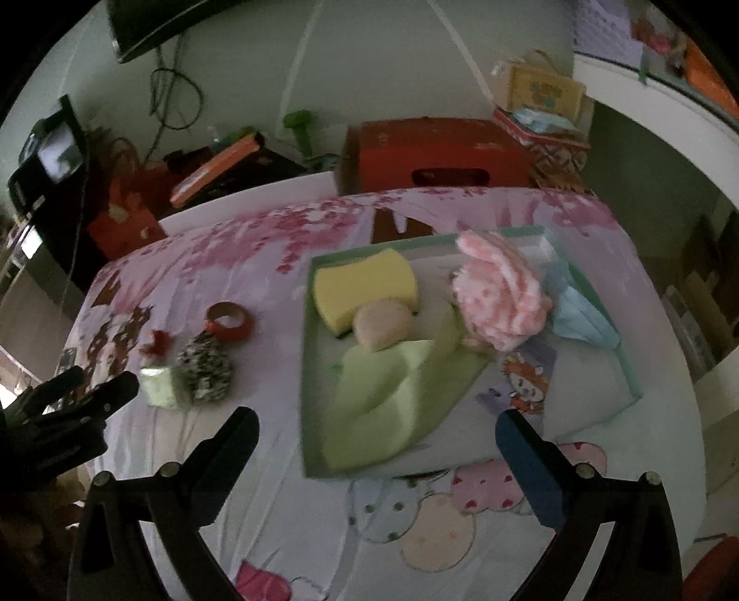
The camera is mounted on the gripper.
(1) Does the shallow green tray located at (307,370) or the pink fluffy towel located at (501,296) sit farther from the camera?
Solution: It's the shallow green tray.
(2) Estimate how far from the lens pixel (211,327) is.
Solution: About 26.2 centimeters.
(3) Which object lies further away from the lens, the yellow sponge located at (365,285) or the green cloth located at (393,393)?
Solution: That would be the yellow sponge.
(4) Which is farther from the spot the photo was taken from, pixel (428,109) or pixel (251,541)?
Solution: Pixel (428,109) is deeper.
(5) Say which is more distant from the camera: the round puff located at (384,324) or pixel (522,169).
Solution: Pixel (522,169) is further.
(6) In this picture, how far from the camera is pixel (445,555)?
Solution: 15.3 centimeters from the camera.
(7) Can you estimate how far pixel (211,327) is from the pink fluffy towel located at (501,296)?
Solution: Roughly 27.5 centimeters.
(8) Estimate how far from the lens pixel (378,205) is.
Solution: Its depth is about 39.8 centimeters.
